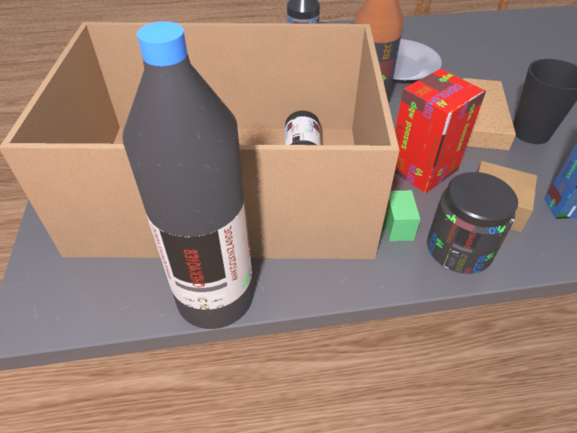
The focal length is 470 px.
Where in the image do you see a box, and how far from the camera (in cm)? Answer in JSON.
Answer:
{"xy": [435, 127], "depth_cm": 57.4}

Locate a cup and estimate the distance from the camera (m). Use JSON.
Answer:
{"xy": [547, 99], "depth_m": 0.654}

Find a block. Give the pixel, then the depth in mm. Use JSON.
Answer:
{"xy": [401, 216], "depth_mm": 564}

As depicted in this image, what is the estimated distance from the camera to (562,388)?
123.2 cm

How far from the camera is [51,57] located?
7.777 feet

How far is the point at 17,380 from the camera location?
1.250m

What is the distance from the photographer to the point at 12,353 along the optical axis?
489mm

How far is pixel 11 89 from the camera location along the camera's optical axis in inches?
85.72

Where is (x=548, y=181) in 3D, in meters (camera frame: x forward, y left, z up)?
(0.662, -0.368, 0.049)

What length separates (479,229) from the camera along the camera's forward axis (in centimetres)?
49.6

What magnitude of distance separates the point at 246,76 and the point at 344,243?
29.1 centimetres

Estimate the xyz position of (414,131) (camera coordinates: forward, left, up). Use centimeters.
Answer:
(60.4, -16.2, 11.0)

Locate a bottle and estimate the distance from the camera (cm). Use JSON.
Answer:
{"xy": [190, 181], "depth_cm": 34.7}

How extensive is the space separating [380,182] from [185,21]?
251.1 centimetres

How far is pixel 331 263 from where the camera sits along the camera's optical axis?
0.566m

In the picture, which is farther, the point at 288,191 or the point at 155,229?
the point at 288,191

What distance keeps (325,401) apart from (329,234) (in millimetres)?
814

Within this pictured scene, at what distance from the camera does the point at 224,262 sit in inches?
16.99

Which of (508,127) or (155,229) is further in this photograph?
(508,127)

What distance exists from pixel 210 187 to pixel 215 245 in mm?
68

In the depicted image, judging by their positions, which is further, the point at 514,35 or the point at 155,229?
the point at 514,35
